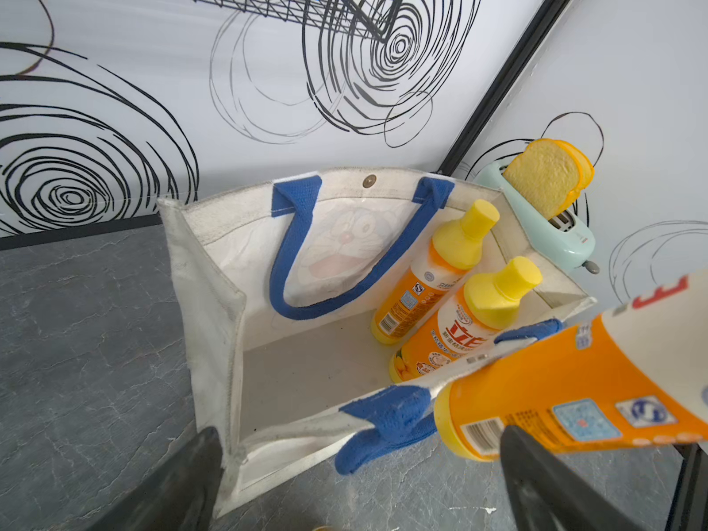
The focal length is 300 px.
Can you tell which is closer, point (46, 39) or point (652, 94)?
point (46, 39)

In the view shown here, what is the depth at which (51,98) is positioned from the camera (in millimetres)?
314

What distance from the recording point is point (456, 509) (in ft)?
1.138

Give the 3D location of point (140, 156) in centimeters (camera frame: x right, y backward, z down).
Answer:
(-28.1, -39.7, -13.4)

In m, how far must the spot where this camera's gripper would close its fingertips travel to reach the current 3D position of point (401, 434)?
0.059

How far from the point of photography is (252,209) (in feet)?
0.678

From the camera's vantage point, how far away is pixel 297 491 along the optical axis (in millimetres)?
307

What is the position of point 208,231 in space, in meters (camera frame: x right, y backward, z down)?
(-0.090, -0.185, -0.020)

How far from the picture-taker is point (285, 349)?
1.249 ft

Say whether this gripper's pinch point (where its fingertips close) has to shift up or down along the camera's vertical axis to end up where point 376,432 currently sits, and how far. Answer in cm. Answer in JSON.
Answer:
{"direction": "down", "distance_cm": 2.4}

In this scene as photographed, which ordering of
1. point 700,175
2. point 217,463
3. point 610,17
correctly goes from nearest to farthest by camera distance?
point 217,463
point 700,175
point 610,17

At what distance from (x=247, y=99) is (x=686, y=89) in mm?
673

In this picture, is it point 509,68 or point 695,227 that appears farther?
point 509,68

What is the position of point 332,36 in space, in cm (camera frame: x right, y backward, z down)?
(-2.9, -41.2, -29.5)

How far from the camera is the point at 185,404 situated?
0.318 metres

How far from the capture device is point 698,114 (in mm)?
453

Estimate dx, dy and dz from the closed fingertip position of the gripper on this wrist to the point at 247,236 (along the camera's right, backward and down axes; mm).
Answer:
(-80, -125, -71)

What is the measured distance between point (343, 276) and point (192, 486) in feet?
0.950

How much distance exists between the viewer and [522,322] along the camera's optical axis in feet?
0.910

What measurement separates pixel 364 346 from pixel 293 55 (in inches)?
15.22

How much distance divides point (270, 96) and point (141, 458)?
432mm

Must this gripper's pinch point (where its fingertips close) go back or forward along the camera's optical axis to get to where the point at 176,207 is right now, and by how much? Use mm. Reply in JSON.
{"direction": "forward", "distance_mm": 66}

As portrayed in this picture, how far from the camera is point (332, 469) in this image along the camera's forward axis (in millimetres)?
328

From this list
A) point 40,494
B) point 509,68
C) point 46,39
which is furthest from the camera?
point 509,68

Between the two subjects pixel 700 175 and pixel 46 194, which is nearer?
pixel 46 194

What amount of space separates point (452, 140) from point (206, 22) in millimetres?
579

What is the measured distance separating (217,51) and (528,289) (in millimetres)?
416
